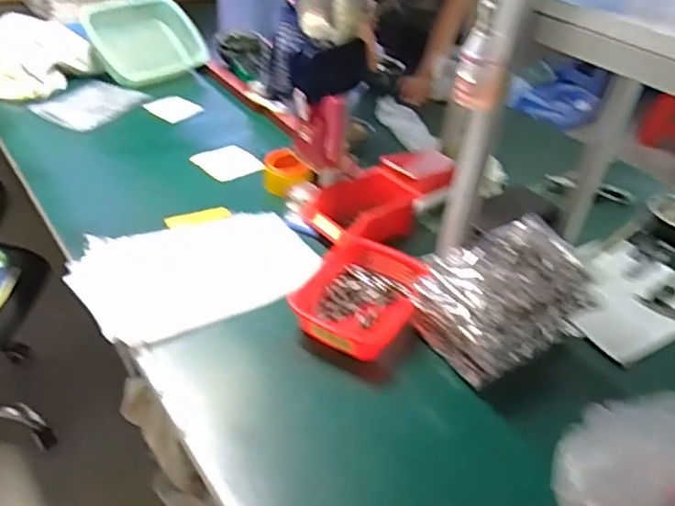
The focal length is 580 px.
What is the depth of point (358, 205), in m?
1.016
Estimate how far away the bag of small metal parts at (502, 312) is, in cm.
85.6
